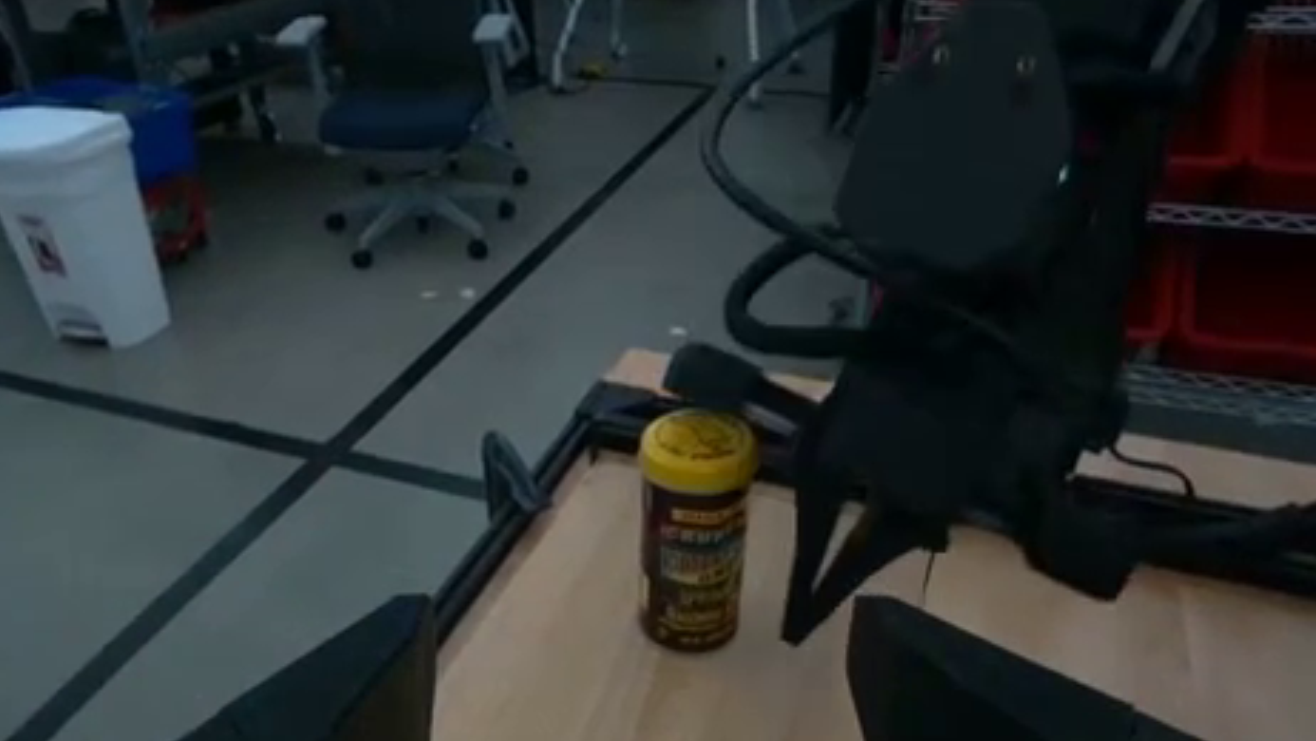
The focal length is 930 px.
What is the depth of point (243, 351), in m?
2.680
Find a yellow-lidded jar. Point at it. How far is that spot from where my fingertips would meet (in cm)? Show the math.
Where the fingertips would meet: pixel (650, 642), depth ≈ 11.0 cm
Yellow-lidded jar: pixel (699, 531), depth ≈ 40.0 cm
Forward = object depth - fingertip depth = 40.0 - 11.0 = 29.0 cm
Right of the fingertips ≈ 4.8 cm
Down from the fingertips ≈ 0.3 cm
Total distance = sqrt(forward^2 + right^2 + down^2) = sqrt(29.0^2 + 4.8^2 + 0.3^2) = 29.4 cm
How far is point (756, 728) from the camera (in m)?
0.402
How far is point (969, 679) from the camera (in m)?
0.082
